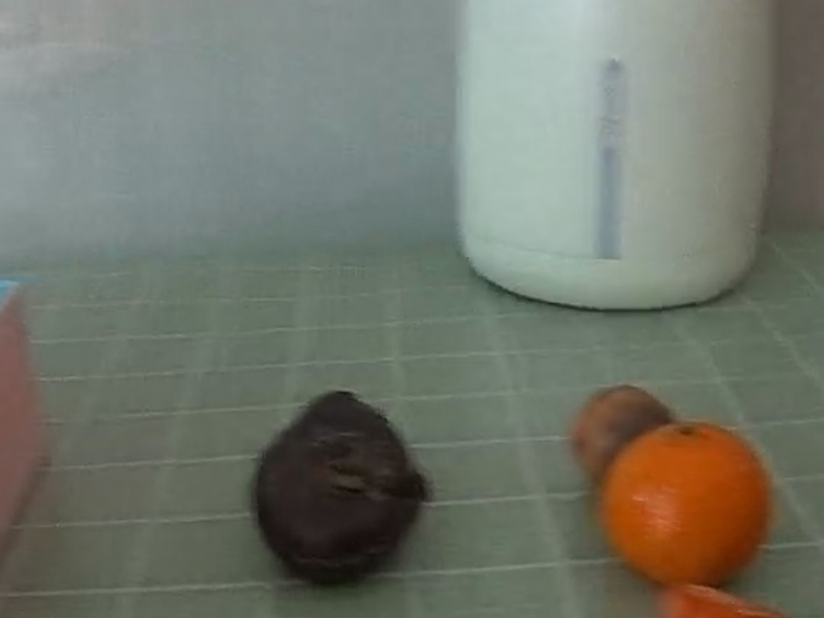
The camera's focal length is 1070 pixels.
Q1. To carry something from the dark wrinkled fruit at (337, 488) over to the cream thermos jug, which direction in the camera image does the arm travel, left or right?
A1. right

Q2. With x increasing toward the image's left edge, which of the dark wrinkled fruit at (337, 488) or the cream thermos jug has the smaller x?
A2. the cream thermos jug

